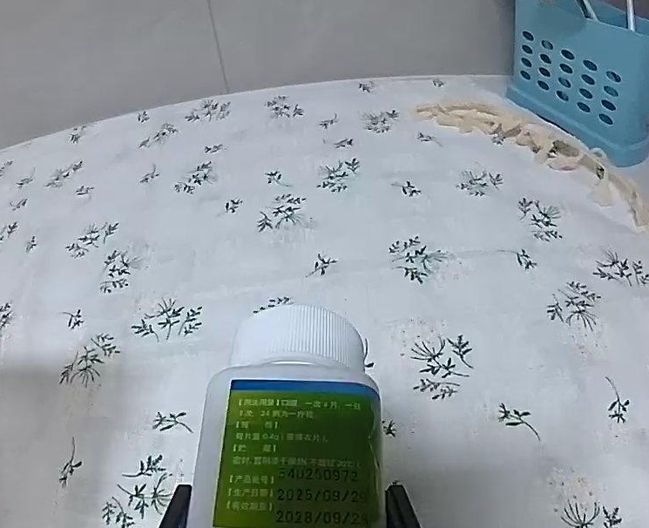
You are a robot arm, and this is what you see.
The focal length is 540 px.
The range offset of the blue utensil holder at (586,72) beyond the white pill bottle at (294,447) is 33 centimeters.
The floral tablecloth at (368,220) is at a depth of 39 centimeters.
The Euclidean distance from the blue utensil holder at (586,72) to the floral tablecloth at (368,220) measures 25 centimeters.
Of the spot at (415,147) and the spot at (441,369), the one with the larger depth is the spot at (415,147).
